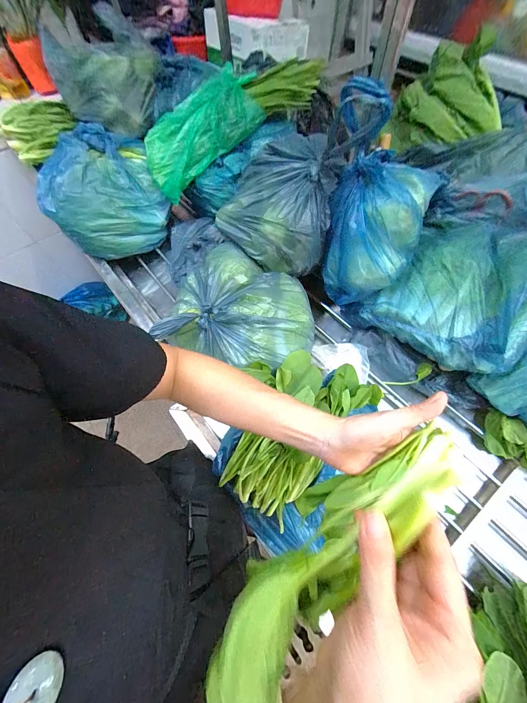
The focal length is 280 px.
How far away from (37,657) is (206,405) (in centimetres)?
22.2

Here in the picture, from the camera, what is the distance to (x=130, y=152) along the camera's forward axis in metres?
0.709

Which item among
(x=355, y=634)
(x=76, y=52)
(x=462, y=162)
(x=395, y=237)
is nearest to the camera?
(x=355, y=634)

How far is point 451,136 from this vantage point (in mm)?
665

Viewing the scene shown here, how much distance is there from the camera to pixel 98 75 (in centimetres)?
80.8

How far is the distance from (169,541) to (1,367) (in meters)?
0.195

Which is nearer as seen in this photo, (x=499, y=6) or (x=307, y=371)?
(x=307, y=371)

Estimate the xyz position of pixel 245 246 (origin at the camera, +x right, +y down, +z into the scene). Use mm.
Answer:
(-32, -185, 498)

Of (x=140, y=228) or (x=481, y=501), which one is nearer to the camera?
(x=481, y=501)

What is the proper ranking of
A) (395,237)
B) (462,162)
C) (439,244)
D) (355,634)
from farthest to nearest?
(462,162) > (439,244) > (395,237) > (355,634)

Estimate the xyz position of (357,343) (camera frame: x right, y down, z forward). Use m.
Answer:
(0.189, -0.016, 0.568)

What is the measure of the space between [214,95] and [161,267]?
0.402 meters

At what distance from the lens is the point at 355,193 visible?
46.0 centimetres

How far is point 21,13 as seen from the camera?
1087 mm

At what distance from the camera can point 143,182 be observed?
0.707 m

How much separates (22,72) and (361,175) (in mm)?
1668

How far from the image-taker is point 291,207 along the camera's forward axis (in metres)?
0.454

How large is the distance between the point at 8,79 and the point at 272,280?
5.592 ft

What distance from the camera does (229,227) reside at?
0.512 metres

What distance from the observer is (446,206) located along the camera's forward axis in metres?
0.534

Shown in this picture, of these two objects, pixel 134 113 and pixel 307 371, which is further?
pixel 134 113

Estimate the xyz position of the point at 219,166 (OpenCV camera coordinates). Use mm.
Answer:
(-101, -430, 659)

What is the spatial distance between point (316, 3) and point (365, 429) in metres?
2.359
